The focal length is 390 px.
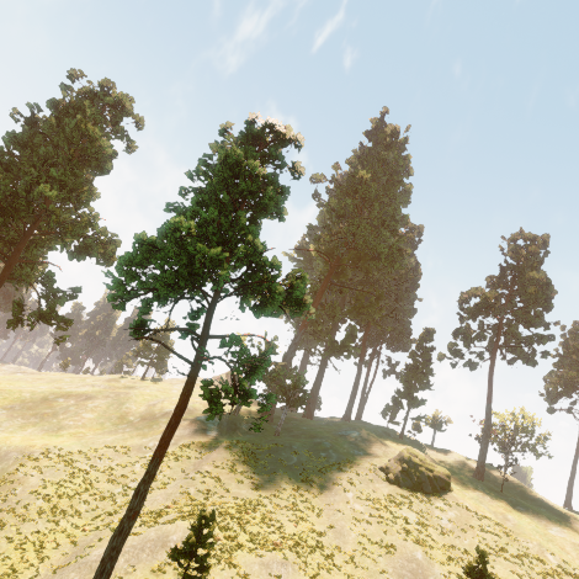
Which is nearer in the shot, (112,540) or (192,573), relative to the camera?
(112,540)

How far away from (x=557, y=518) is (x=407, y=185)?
1729 inches

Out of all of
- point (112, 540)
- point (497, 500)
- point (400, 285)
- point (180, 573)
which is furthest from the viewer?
point (400, 285)

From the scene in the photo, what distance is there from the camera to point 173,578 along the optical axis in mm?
18452

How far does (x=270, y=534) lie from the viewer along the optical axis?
23640 mm

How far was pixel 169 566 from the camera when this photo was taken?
19.1 meters

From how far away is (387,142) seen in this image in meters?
57.5

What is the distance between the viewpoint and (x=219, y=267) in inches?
606

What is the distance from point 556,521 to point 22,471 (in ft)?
148

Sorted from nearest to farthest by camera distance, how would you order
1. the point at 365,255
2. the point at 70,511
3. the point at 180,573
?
the point at 180,573 → the point at 70,511 → the point at 365,255

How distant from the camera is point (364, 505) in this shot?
28933mm

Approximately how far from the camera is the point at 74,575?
1845cm

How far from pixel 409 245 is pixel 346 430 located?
34933 millimetres

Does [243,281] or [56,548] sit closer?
[243,281]

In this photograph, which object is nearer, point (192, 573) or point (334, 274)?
point (192, 573)

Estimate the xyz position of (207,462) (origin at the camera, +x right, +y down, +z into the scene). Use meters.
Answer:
(-6.61, 14.21, 32.23)

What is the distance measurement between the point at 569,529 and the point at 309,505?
82.0 feet

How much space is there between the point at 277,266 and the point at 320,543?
60.0 feet

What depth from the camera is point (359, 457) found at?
38.0 m

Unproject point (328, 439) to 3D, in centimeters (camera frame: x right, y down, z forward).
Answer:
(421, 1579, 4073)

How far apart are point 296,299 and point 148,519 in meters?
17.2

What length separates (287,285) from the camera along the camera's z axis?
17260 millimetres

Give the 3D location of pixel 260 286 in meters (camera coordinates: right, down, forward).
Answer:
(-1.23, -0.12, 17.73)
